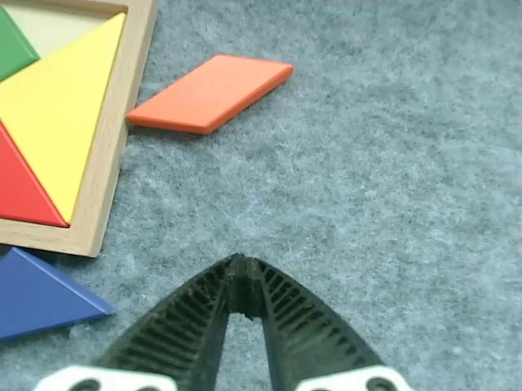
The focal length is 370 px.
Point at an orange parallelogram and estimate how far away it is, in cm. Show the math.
Location: (210, 91)
Opposite edges: (193, 69), (228, 120)
Span in pixels = sqrt((228 - 193)^2 + (120 - 69)^2) = 62 px
True span: about 2.7 cm
Depth = focal length * true span / span in pixels = 370 * 2.7 / 62 = 16.1 cm
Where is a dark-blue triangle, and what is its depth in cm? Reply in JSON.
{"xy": [41, 297], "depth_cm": 13.8}
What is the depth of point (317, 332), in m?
0.089
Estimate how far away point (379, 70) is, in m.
0.174
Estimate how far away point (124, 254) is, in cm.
15.2
